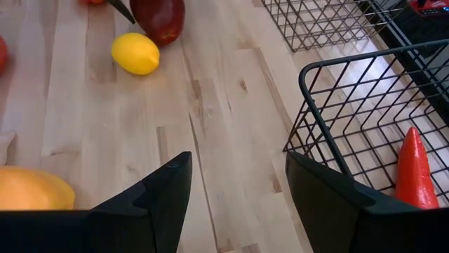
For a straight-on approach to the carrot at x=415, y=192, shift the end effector 20 cm right and 10 cm down.
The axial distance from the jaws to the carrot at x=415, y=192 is 11 cm.
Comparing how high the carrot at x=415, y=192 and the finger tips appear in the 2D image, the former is lower.
